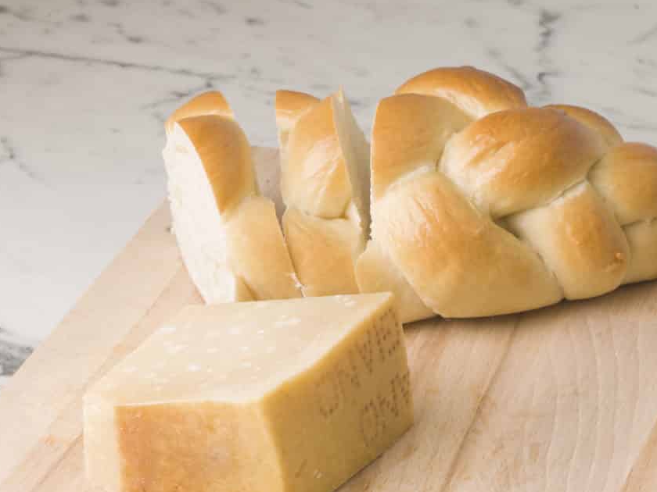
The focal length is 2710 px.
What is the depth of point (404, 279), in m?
0.96
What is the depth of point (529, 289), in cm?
97.0
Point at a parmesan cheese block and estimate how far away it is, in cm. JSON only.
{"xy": [251, 406], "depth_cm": 86.4}
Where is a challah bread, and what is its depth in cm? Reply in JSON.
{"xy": [513, 202], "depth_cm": 96.0}
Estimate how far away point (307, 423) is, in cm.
87.9
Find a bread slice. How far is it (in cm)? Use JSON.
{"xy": [223, 208], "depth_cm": 96.7}
